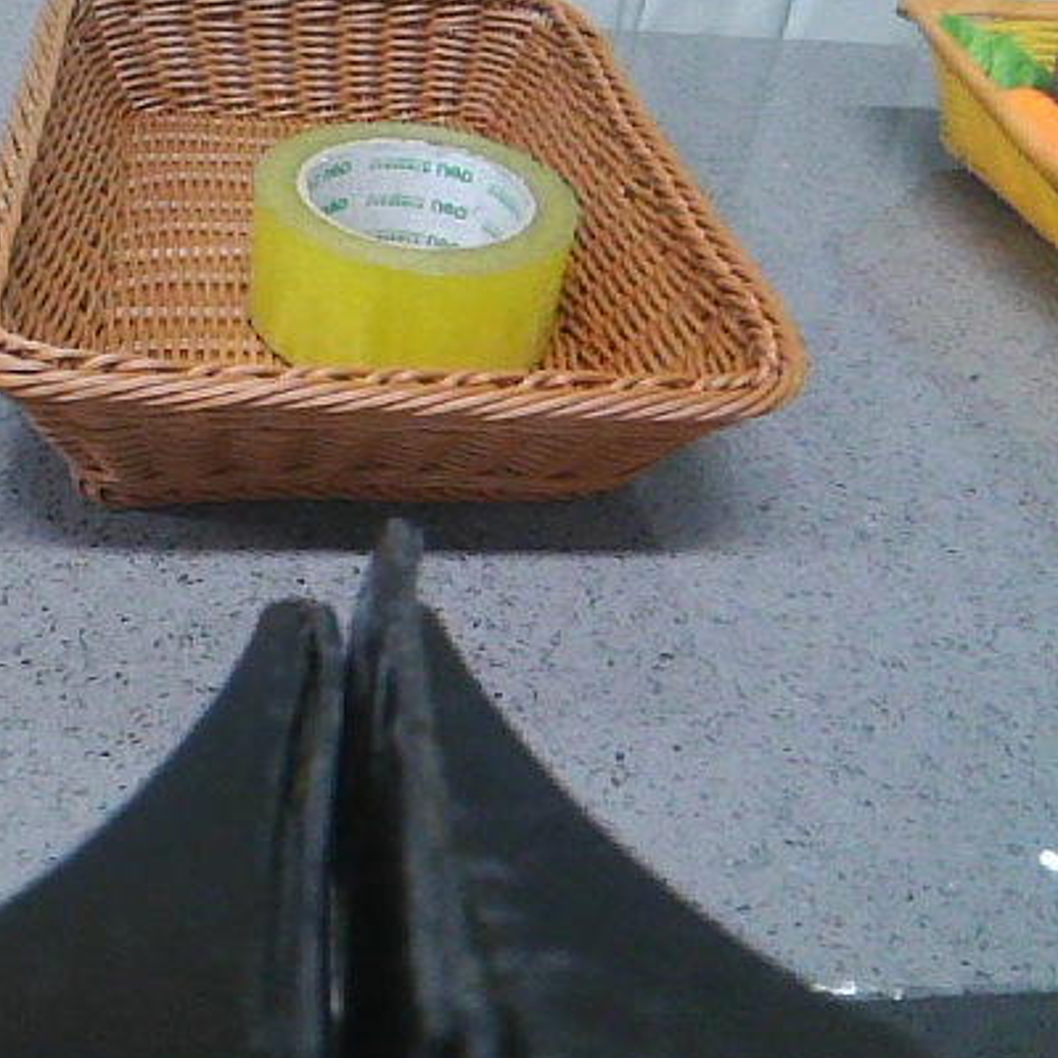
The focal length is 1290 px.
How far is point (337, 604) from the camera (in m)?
0.36
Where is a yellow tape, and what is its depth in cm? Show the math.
Position in the image: (469, 255)
Edges: (255, 239), (566, 252)
Size in the image = √((566 − 255)² + (252 − 239)²) = 311 px
Actual size ≈ 10.2 cm
Depth = focal length × actual size / size in the image = 1290 × 10.2 / 311 = 42.3 cm
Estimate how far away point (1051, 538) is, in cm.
42.1
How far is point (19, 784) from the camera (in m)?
0.31
